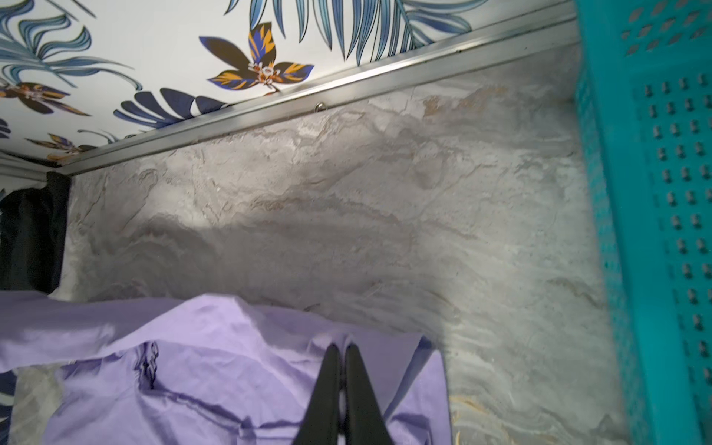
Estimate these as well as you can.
Could you work out the distance between the point at 180,138 and the point at 308,166?
(1) 14.2cm
(2) 44.5cm
(3) 25.1cm
(4) 78.9cm
Answer: (3)
What's the camera's distance to the point at 95,154?
(1) 25.3cm
(2) 51.1cm
(3) 12.6cm
Answer: (2)
Estimate the camera's range to the point at 422,154.
(1) 39.8cm
(2) 24.6cm
Answer: (2)
